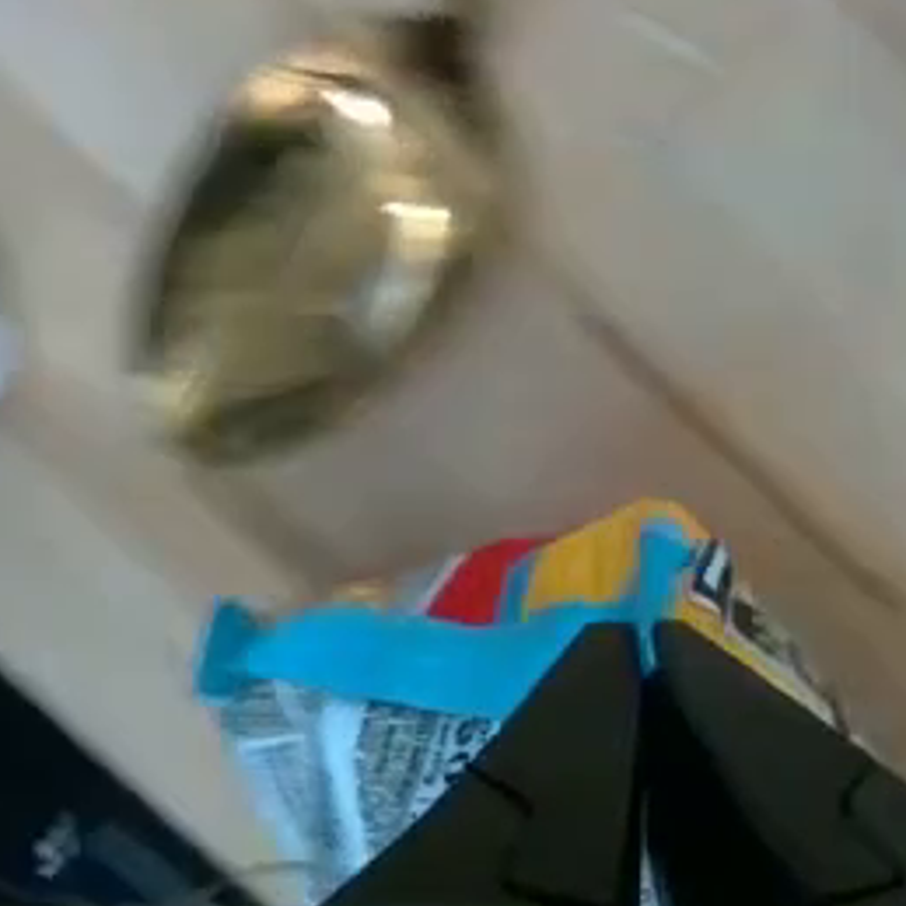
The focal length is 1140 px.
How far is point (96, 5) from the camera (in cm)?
16.1
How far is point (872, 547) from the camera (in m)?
0.15
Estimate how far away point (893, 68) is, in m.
0.12
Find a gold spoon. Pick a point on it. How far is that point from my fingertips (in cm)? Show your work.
Where the fingertips would meet: at (661, 681), depth ~ 10.9 cm
Gold spoon: at (351, 187), depth ~ 13.7 cm
Ahead = object depth - fingertip depth = 13.7 - 10.9 = 2.8 cm
Right of the fingertips ~ -3.5 cm
Down from the fingertips ~ -5.5 cm
Total distance = sqrt(ahead**2 + right**2 + down**2) = sqrt(2.8**2 + (-3.5)**2 + (-5.5)**2) = 7.1 cm
